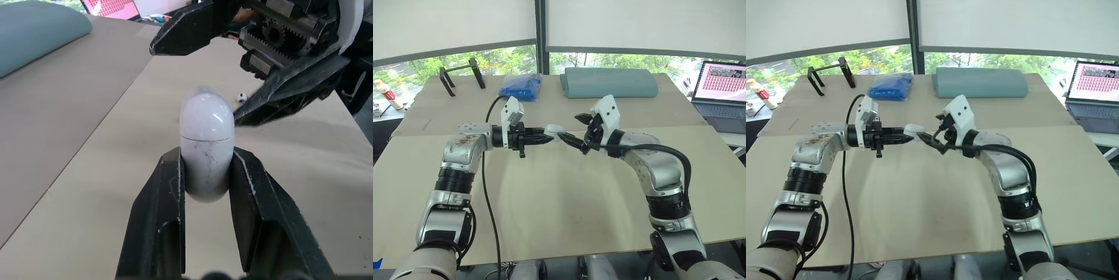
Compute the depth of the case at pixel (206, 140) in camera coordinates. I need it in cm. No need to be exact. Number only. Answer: 8
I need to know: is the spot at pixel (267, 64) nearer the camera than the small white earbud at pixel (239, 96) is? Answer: yes
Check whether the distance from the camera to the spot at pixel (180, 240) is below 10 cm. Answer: yes
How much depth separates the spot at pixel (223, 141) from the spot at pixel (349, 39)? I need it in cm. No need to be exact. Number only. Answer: 3
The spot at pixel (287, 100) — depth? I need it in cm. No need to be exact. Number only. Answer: 11
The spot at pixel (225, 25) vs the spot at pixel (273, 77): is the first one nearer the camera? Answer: no
